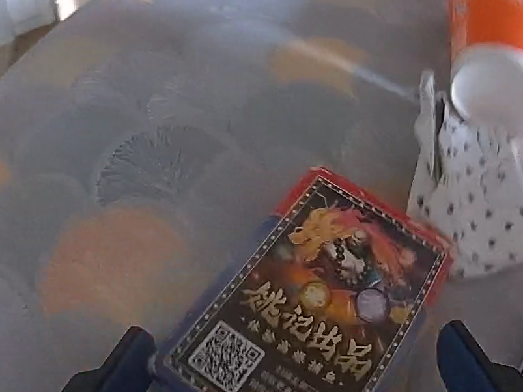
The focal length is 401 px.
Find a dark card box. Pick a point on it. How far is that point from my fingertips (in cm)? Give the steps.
Where the fingertips would meet: at (297, 327), depth ≈ 13.1 cm
Dark card box: at (305, 313), depth ≈ 11.5 cm
Forward = object depth - fingertip depth = 11.5 - 13.1 = -1.6 cm
Right of the fingertips ≈ 0.2 cm
Down from the fingertips ≈ -0.8 cm
Distance = sqrt(forward^2 + right^2 + down^2) = sqrt((-1.6)^2 + 0.2^2 + (-0.8)^2) = 1.8 cm
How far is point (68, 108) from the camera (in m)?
0.181
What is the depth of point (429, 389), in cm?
12.9
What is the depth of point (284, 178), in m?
0.168
